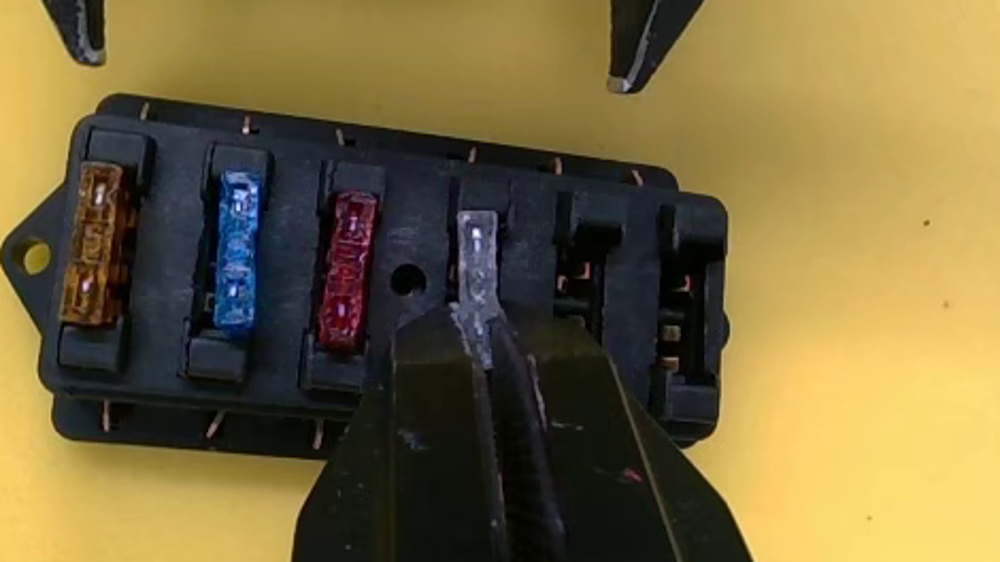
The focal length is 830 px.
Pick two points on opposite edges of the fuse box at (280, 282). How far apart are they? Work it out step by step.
Physical size: about 10.2 cm
Opposite edges: (4, 259), (727, 320)
Apparent size = sqrt((727 - 4)^2 + (320 - 259)^2) = 726 px
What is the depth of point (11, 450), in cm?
12.0
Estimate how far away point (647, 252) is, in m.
0.11
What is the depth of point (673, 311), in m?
0.11
